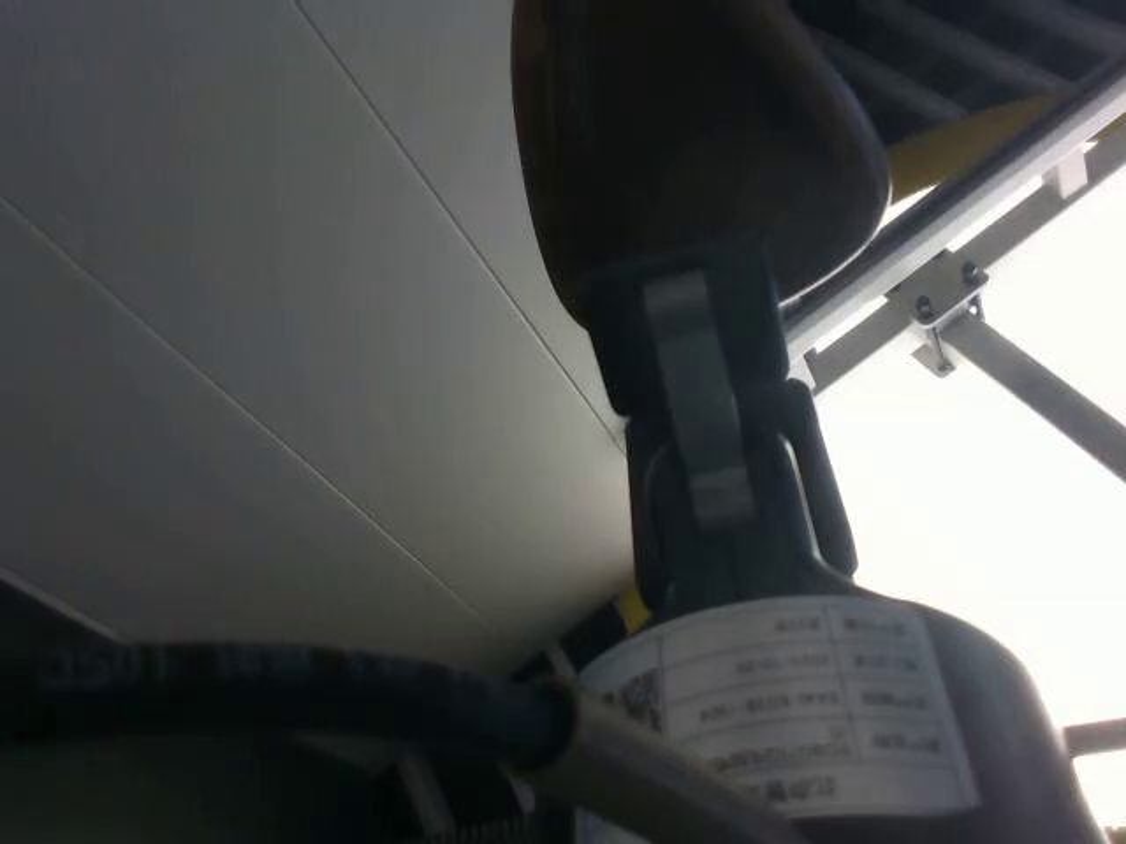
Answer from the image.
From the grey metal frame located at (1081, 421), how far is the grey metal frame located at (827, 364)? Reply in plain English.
About 548 millimeters apart.
